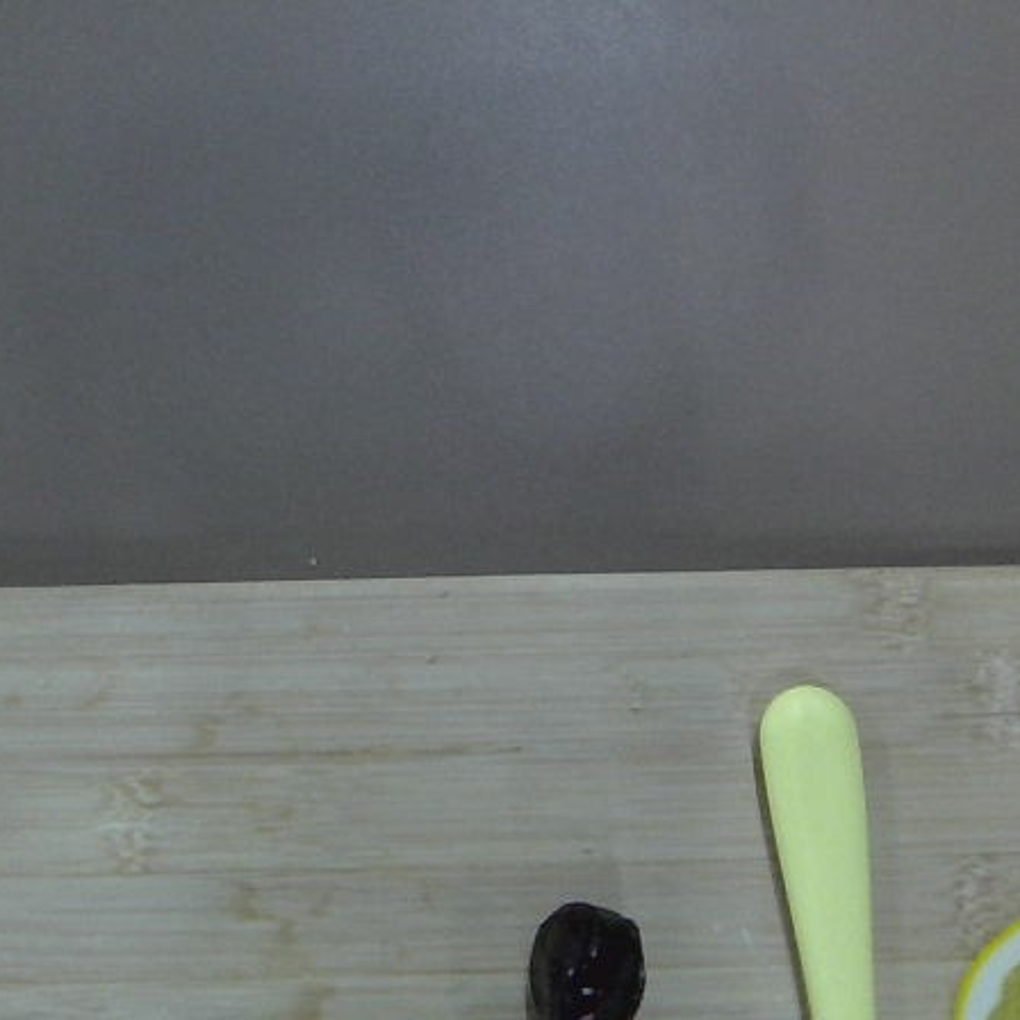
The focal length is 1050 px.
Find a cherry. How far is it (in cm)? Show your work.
Position in the image: (586, 966)
Opposite edges: (529, 960), (643, 960)
Size in pixels = 643 - 529 = 114 px
True size ≈ 2.4 cm
Depth = focal length × true size / size in pixels = 1050 × 2.4 / 114 = 22.1 cm
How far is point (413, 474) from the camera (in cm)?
26.2
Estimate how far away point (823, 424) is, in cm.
26.6
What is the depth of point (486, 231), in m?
0.270
